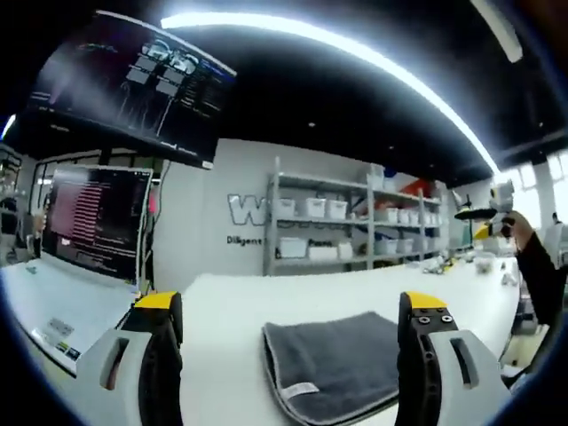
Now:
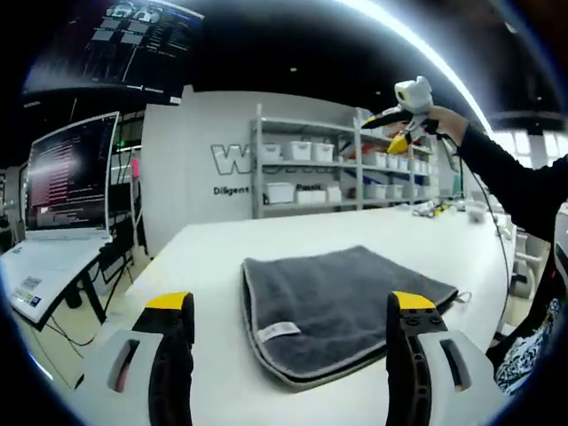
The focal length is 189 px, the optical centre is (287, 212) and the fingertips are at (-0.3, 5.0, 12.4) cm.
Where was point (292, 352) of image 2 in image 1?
[313, 407]
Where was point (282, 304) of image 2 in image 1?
[302, 368]
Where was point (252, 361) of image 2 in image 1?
[277, 413]
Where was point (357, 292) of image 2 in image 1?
[368, 356]
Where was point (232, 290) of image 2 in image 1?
[253, 351]
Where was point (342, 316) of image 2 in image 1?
[355, 377]
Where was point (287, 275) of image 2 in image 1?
[304, 340]
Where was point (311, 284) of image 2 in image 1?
[327, 349]
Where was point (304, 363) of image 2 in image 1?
[324, 414]
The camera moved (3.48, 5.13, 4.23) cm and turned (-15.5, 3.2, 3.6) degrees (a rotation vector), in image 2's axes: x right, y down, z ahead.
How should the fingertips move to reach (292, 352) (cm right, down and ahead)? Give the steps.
Same point in image 1: (313, 407)
Lens distortion: too large to triangulate
Depth by eye ≈ 17.0 cm
Right of the camera ≈ 0.6 cm
Down from the camera ≈ 15.9 cm
From the fingertips = (right, down, depth) - fingertips = (0.6, 15.9, 17.0) - (-0.3, 5.0, 12.4) = (0.9, 10.9, 4.6) cm
Would the fingertips close on that exact spot? no
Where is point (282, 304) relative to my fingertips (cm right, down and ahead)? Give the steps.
Same point in image 1: (302, 368)
Lens distortion: too large to triangulate
Depth by eye ≈ 27.2 cm
Right of the camera ≈ -0.7 cm
Down from the camera ≈ 14.6 cm
From the fingertips = (right, down, depth) - fingertips = (-0.7, 14.6, 27.2) - (-0.3, 5.0, 12.4) = (-0.4, 9.6, 14.8) cm
Would the fingertips close on that exact spot? no
